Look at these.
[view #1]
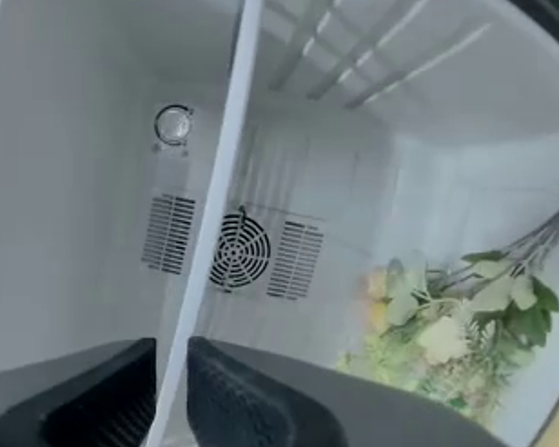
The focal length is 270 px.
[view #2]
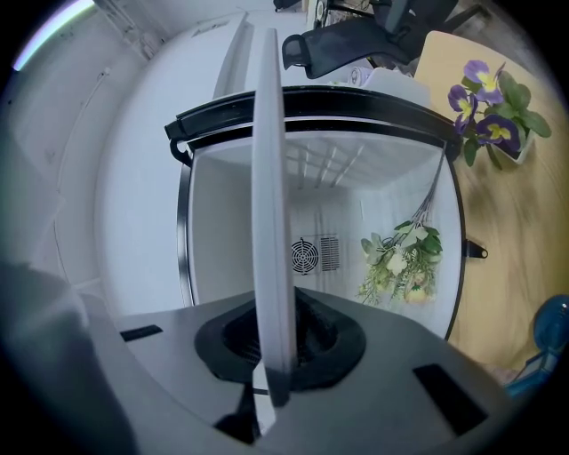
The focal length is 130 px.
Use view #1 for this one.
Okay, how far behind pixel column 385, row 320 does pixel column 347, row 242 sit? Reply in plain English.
Estimated 0.096 m.
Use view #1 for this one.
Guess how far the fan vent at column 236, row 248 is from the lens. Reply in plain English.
0.304 m from the camera.
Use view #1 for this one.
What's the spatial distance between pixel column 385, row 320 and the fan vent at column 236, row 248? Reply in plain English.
Around 0.161 m.
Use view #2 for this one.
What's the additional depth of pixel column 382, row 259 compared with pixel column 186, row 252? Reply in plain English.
Close to 0.076 m.
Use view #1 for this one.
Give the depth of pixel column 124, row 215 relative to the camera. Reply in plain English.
It's 0.259 m away.
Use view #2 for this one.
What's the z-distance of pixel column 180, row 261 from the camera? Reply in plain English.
Maybe 0.147 m.
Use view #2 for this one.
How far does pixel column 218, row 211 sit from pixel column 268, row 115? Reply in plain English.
I get 0.163 m.
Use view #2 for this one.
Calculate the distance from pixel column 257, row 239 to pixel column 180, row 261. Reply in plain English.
I get 0.151 m.
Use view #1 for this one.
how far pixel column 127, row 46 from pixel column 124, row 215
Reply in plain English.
About 0.171 m apart.
